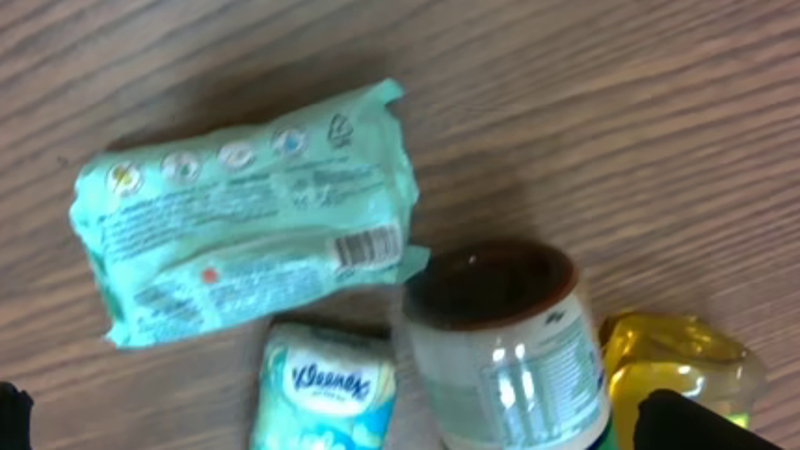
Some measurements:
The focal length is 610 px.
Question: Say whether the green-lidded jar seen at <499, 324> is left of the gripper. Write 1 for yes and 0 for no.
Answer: 0

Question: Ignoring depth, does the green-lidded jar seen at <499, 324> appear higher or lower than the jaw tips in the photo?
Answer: higher

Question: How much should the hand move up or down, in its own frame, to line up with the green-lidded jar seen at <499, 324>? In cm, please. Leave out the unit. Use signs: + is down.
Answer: 4.6

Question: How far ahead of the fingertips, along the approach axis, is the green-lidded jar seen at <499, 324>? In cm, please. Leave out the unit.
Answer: 8.7

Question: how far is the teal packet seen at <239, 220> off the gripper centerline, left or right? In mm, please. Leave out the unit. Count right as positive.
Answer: -40

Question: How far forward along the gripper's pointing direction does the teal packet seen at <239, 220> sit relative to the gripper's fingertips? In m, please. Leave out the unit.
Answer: 0.121

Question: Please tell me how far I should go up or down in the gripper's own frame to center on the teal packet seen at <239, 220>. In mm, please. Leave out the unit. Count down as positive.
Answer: 26

